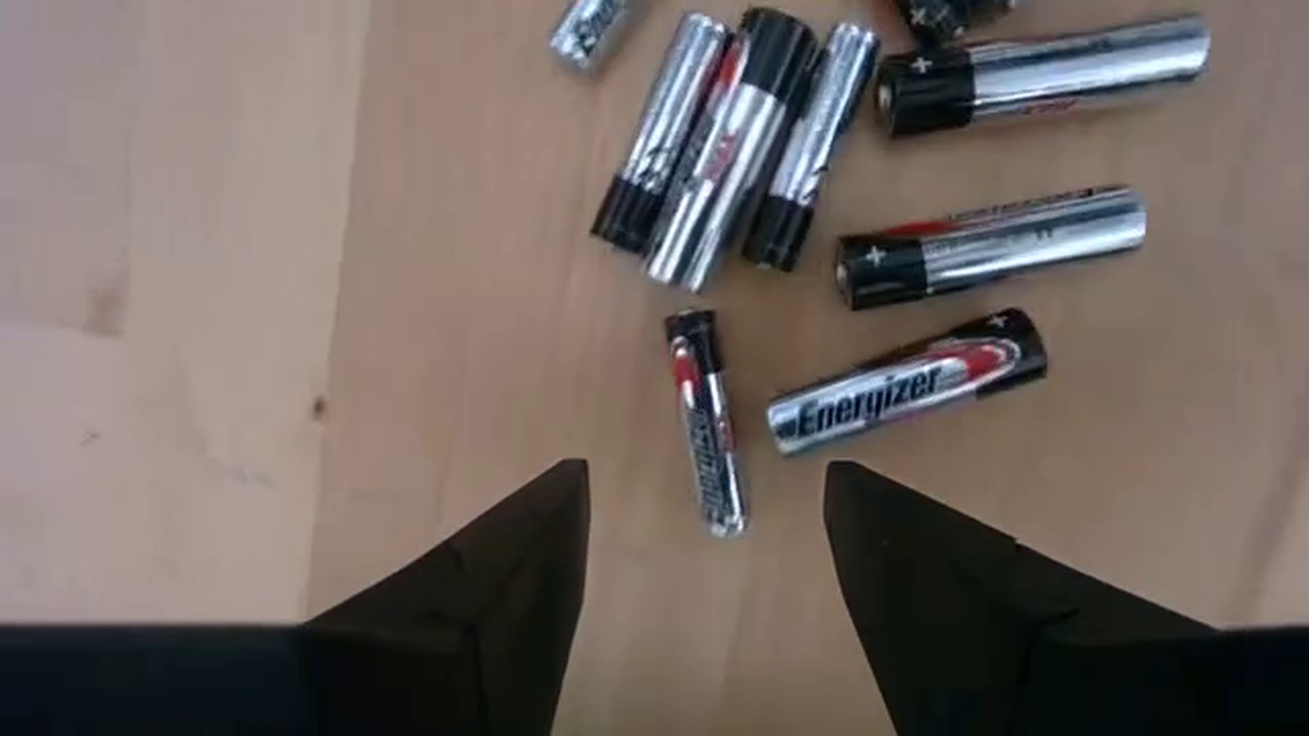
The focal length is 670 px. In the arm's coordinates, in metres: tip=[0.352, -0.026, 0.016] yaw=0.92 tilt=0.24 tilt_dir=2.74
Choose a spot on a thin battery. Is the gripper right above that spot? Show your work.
Thin battery: at (702, 418)
Going straight down, the gripper lands at: (719, 464)
Gap right in the image: about -0.003 m
Gap up in the image: about 0.009 m
Image right, in the arm's axes = (cos(yaw), sin(yaw)) = (cos(0.92), sin(0.92)) = (0.606, 0.796)
Image up, in the arm's axes = (-sin(yaw), cos(yaw)) = (-0.796, 0.606)
Move = gap right * image right + gap up * image up = -0.003 * (0.606, 0.796) + 0.009 * (-0.796, 0.606) = (-0.009, 0.003) m
Goal = tip + move = (0.352, -0.026) + (-0.009, 0.003) = (0.343, -0.023) m
Distance to move = sqrt((-0.009)^2 + 0.003^2) = 0.009 m
Lined up (within 0.02 m)? 0.009 < 0.02, so yes
